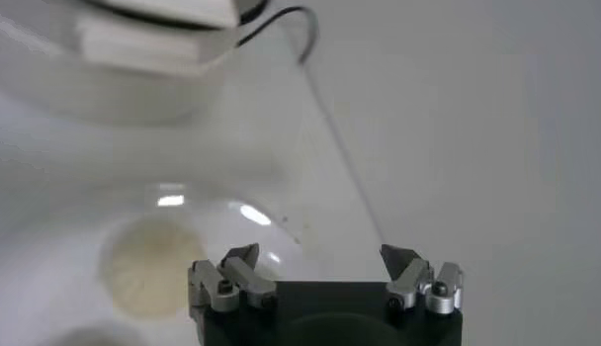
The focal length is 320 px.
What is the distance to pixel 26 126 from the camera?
294 millimetres

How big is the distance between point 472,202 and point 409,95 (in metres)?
0.171

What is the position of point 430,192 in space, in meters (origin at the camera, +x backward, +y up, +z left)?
(-0.432, -0.026, -0.175)

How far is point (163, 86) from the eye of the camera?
354 mm

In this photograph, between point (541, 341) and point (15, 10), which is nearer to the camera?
point (15, 10)

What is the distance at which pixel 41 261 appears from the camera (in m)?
0.248

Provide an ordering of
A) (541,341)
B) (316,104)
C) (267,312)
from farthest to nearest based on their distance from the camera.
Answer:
(316,104) → (541,341) → (267,312)

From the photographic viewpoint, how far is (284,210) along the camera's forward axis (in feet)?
1.198

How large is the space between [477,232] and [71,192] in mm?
426

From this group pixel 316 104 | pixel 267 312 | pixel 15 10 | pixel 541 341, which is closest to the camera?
pixel 267 312

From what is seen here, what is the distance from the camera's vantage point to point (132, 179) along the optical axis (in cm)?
30.5

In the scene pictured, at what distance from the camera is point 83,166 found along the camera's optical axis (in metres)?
0.302

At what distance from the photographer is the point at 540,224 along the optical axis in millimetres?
321

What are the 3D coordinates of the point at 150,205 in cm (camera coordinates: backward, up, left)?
(-30.2, -3.0, 13.9)

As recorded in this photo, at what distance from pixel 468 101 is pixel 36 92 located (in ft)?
1.504

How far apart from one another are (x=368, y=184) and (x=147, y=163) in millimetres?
290

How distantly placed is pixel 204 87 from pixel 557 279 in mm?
434

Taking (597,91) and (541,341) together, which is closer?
(597,91)

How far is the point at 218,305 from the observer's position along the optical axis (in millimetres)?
137

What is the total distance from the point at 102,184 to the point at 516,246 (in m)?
0.416

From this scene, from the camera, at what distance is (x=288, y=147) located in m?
0.426

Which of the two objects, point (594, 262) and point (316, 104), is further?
point (316, 104)

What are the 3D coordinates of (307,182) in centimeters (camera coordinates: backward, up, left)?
(-41.9, -1.2, -1.0)
